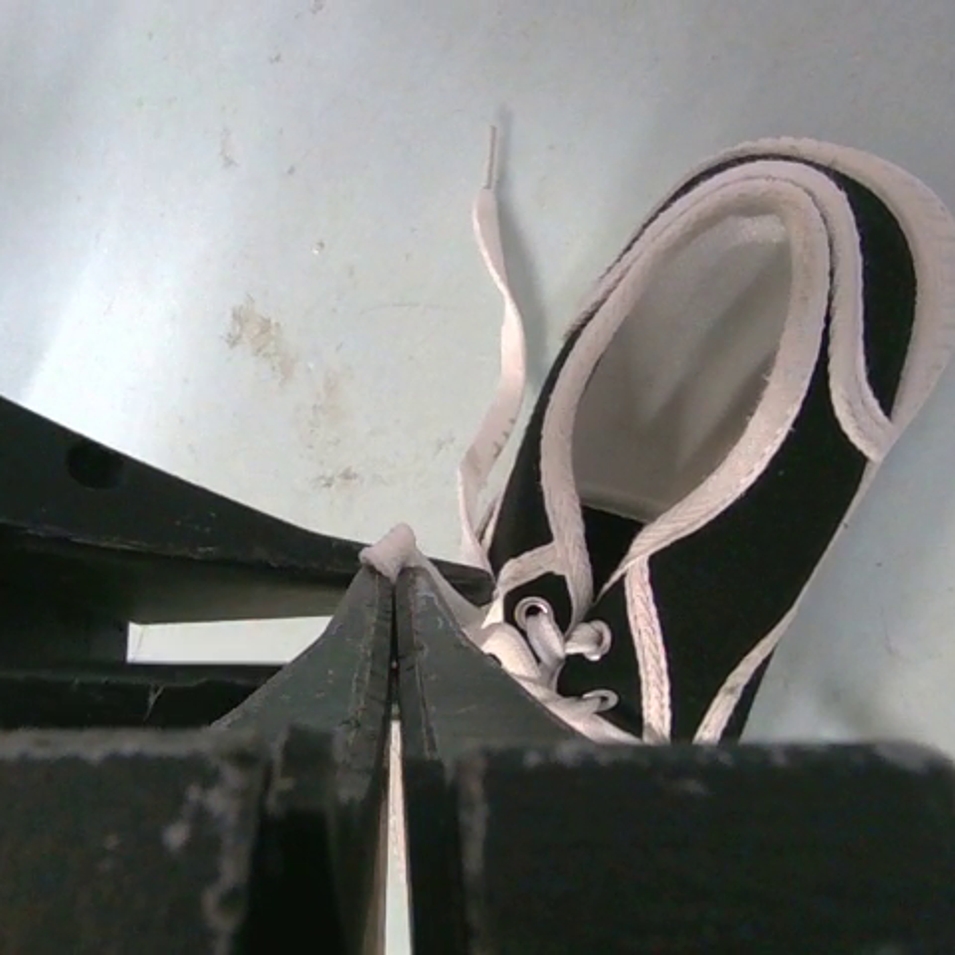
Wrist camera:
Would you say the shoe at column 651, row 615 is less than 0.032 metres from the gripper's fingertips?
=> No
